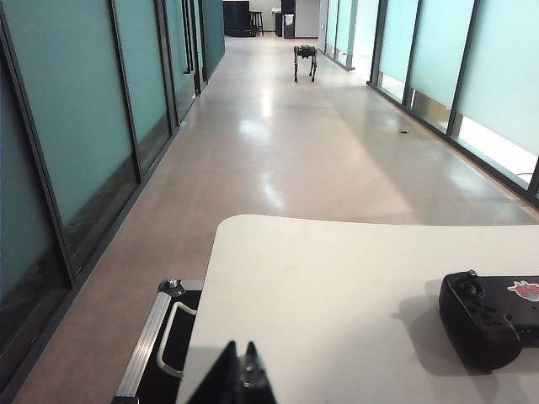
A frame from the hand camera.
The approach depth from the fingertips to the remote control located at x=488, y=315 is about 205 mm.
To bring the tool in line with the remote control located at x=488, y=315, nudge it right.
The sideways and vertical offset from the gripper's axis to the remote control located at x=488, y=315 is 209 mm to the right and 191 mm down.
